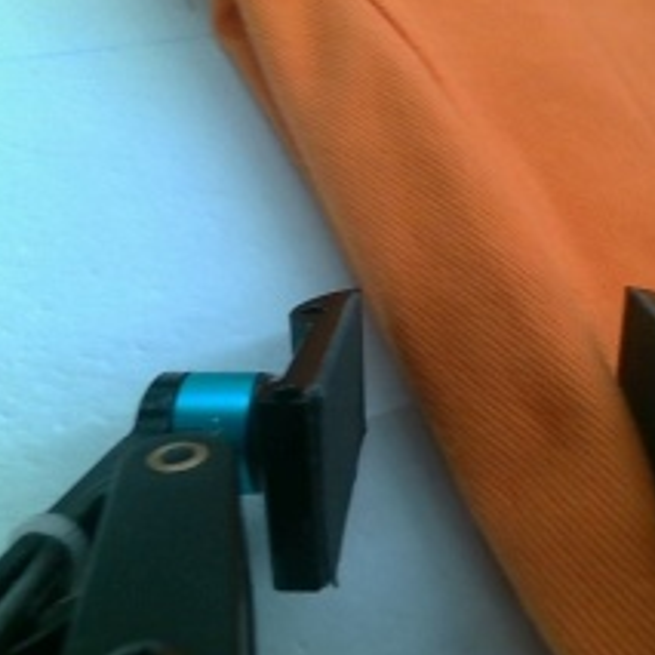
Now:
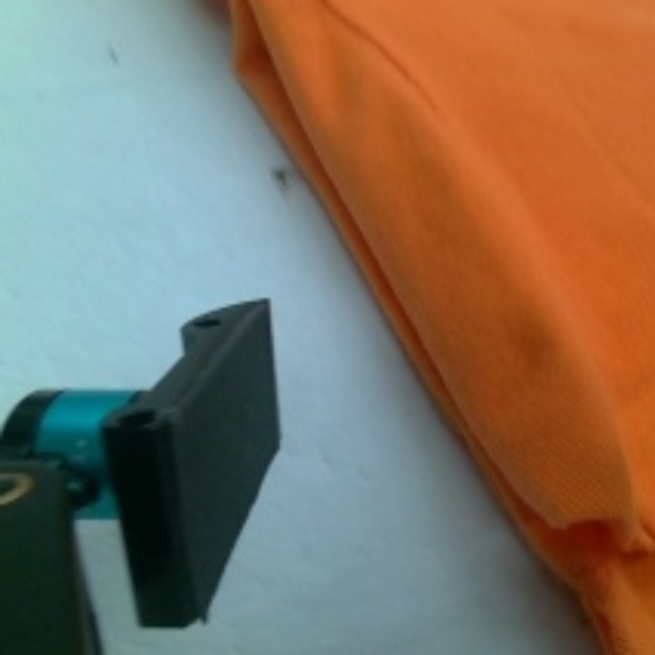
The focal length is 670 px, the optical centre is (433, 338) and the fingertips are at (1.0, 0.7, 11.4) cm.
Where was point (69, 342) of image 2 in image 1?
[160, 327]
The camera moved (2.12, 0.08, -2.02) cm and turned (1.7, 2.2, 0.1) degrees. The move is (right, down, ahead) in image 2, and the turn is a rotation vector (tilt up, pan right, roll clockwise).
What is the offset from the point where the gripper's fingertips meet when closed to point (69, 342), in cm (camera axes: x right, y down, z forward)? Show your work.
Same point in image 1: (160, 327)
Lens distortion: small
Corrected for the turn = (160, 327) rotated by (-1.7, -2.2, -0.1) degrees = (130, 347)
Disparity in x = 130 - 69 = 61 px
Pixels from centre = 130 - 433 = -303 px
Depth = (focal length × move right - pixels from centre × move ahead) / disparity = (670 × 2.12 - (-303) × (-2.02)) / 61 = (1420.4 - 612.06) / 61 = 808.34 / 61 = 13.3 cm
Right of the camera = (x - centre x) × depth / focal length = (69 - 433) × 13.3 / 670 = -7.2 cm
Down from the camera = (y - centre y) × depth / focal length = (342 - 338) × 13.3 / 670 = 0.1 cm
Offset = (right, down, depth) - fingertips = (-7.2, 0.1, 13.3) - (1.0, 0.7, 11.4) = (-8.2, -0.6, 1.9) cm
Between the fingers? no
